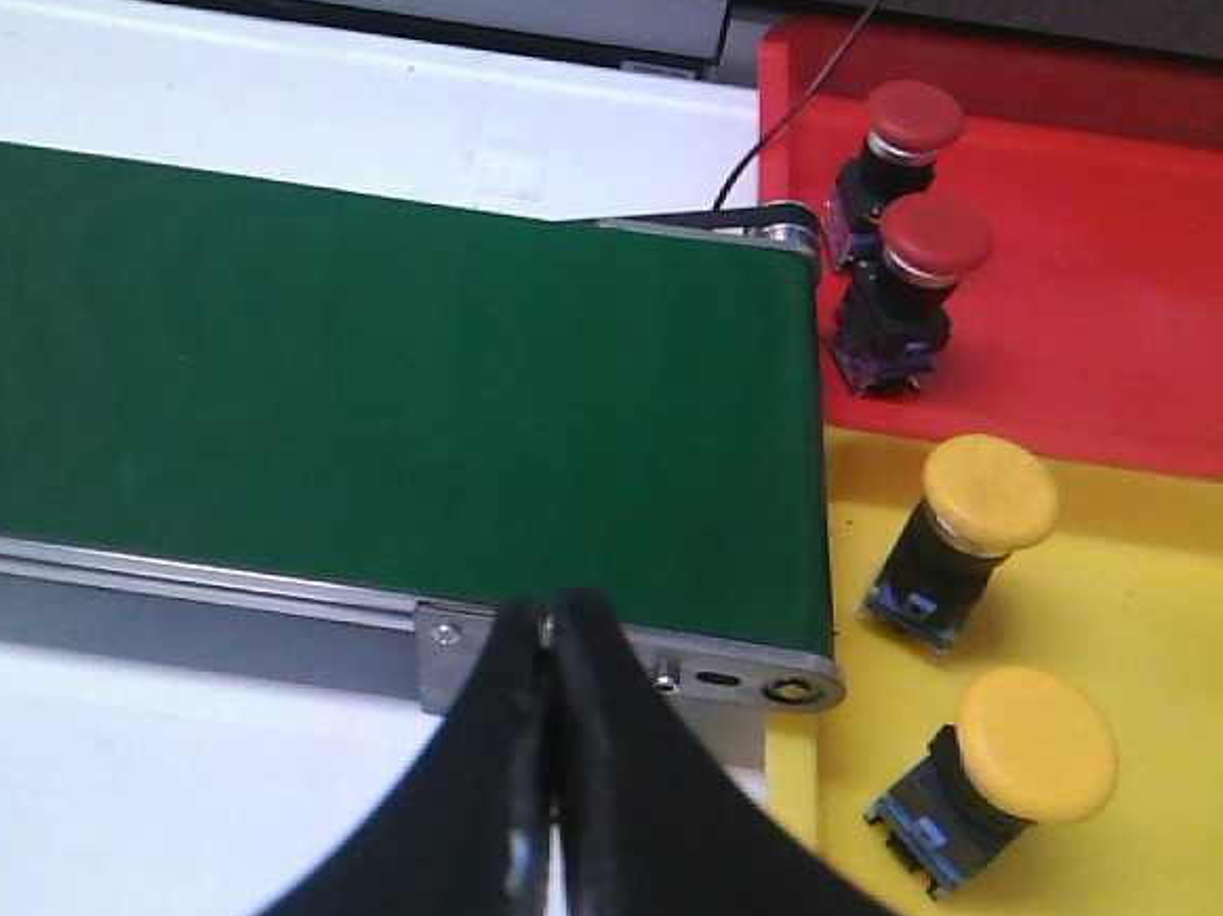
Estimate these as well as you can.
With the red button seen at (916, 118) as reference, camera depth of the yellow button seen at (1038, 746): closer.
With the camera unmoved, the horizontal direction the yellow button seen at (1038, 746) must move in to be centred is left.
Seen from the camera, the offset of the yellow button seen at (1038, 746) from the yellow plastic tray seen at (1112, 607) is 7.7cm to the left, 1.0cm down and 11.0cm back.
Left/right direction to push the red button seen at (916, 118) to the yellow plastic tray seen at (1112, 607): right.
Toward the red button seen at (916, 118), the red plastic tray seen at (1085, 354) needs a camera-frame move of 8.1cm to the left, 8.7cm up and 3.5cm back.
